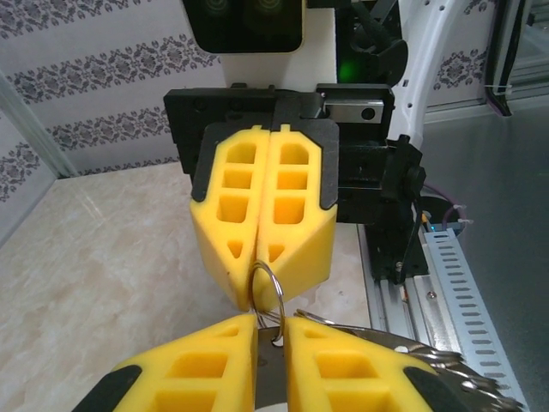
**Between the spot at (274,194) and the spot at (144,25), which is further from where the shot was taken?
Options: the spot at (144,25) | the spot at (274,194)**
the spot at (144,25)

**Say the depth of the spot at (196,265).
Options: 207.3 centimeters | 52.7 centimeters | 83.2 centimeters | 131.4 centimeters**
52.7 centimeters

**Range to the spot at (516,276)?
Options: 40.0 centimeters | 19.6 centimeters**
40.0 centimeters

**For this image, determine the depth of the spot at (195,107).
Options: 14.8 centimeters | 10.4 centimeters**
14.8 centimeters

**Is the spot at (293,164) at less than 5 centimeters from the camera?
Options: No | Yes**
No

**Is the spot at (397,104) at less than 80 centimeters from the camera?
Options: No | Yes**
Yes

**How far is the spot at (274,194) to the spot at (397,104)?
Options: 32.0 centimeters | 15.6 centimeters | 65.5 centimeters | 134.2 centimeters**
32.0 centimeters

